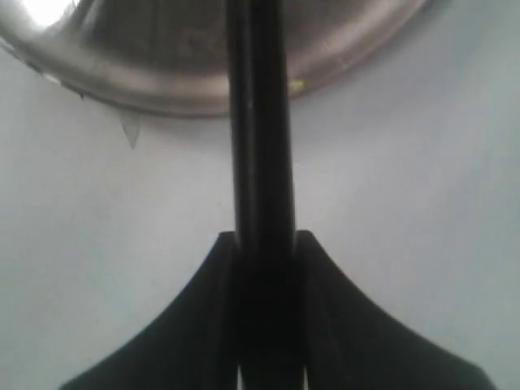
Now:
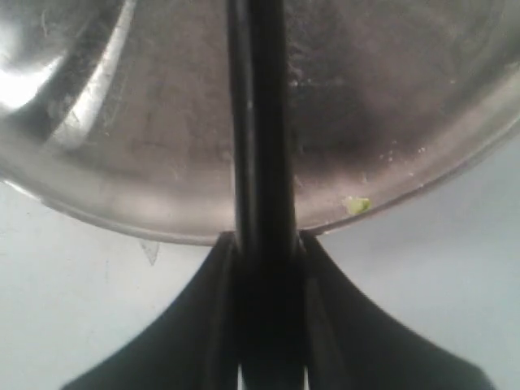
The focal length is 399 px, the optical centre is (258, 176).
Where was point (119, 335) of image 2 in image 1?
[106, 225]
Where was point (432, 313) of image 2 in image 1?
[361, 203]
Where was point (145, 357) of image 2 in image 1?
on the gripper
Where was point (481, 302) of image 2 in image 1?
[397, 195]
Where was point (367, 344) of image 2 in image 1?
on the gripper
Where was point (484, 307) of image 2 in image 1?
[400, 199]
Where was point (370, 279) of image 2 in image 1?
[314, 176]
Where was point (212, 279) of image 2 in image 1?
on the gripper
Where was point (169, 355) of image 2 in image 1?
on the gripper
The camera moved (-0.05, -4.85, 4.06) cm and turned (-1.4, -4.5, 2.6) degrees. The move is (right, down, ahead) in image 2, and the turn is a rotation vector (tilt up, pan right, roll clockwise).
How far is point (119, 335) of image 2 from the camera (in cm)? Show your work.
Match in image 1: (106, 225)
Lens distortion: small
Corrected for the turn = (106, 225) rotated by (1.4, 4.5, -2.6) degrees = (143, 220)
Disparity in y = 220 − 335 = -115 px
Pixels from centre = 220 − 176 = 44 px
Depth = (focal length × move down − pixels from centre × move ahead) ÷ disparity = (399 × (-4.85) − 44 × 4.06) ÷ (-115) = (-1935.15 − 178.64) ÷ (-115) = -2113.79 ÷ (-115) = 18.4 cm
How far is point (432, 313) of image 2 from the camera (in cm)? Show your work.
Match in image 1: (361, 203)
Lens distortion: small
Corrected for the turn = (361, 203) rotated by (1.4, 4.5, -2.6) degrees = (396, 188)
Disparity in y = 188 − 313 = -125 px
Pixels from centre = 188 − 176 = 12 px
Depth = (focal length × move down − pixels from centre × move ahead) ÷ disparity = (399 × (-4.85) − 12 × 4.06) ÷ (-125) = (-1935.15 − 48.72) ÷ (-125) = -1983.87 ÷ (-125) = 15.9 cm
